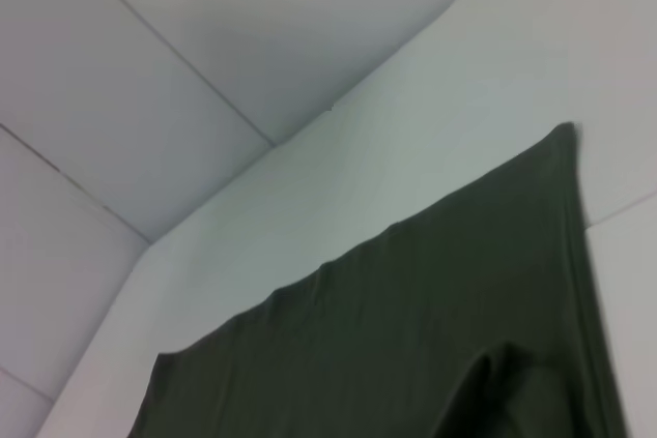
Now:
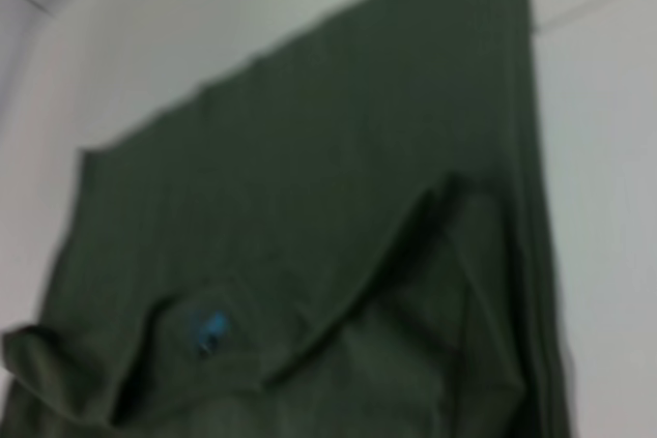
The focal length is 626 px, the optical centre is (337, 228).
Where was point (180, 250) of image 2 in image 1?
out of view
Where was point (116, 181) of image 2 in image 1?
[186, 382]
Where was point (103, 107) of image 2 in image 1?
[187, 317]
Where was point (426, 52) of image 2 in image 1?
[485, 246]
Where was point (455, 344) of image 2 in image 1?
out of view
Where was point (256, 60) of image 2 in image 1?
[328, 265]
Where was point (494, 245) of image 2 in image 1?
[557, 417]
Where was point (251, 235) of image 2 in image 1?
[307, 425]
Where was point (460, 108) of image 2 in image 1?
[519, 291]
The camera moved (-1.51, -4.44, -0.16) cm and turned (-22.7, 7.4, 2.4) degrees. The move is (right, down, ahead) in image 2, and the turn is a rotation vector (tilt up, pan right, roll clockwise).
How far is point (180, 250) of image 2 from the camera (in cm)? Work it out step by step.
Match in image 1: out of view, so can't triangulate
Depth by eye ≈ 50.9 cm
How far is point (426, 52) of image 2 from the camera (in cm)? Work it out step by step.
Match in image 1: (485, 246)
Lens distortion: small
With the camera's turn undone = (485, 246) rotated by (22.7, -7.4, -2.4) degrees = (403, -16)
Shift in y = -16 - 52 = -68 px
Pixels from centre = -16 - 228 = -244 px
Depth = (focal length * move down - pixels from centre * move ahead) / shift = (626 * (-4.44) - (-244) * (-0.16)) / (-68) = (-2779.44 - 39.04) / (-68) = -2818.48 / (-68) = 41.4 cm
